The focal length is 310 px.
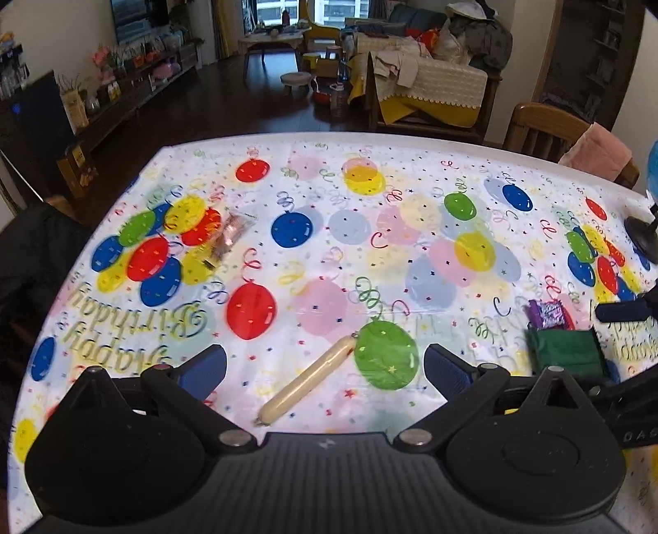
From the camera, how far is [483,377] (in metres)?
0.084

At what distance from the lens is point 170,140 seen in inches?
72.99

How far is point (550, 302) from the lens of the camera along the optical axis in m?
0.228

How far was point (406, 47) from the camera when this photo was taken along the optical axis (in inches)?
59.92

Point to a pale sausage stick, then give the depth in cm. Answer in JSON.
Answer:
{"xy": [306, 379], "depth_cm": 18.7}

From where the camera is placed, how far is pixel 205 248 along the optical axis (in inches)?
10.30

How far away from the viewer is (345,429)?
6.78 inches

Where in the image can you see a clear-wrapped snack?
(228, 238)

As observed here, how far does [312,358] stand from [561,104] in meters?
3.620

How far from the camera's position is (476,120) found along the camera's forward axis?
164.8 cm

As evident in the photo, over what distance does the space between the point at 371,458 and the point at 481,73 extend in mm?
1983

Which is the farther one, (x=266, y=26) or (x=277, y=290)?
(x=266, y=26)

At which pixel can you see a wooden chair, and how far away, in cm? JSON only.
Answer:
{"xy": [542, 127], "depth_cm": 58.4}

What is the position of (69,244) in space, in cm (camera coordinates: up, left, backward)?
(4.4, 37.8, -33.6)

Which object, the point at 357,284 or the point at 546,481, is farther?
the point at 357,284

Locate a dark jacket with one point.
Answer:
(24,263)

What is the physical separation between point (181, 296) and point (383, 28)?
2747 mm

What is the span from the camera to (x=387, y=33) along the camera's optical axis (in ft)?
6.321

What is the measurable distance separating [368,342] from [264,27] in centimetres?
377.8

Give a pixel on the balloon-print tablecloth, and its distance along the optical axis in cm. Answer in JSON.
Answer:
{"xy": [411, 229], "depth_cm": 27.9}

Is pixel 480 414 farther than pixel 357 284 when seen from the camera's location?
No

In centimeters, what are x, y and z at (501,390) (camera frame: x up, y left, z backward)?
(-3.5, -5.3, -7.7)
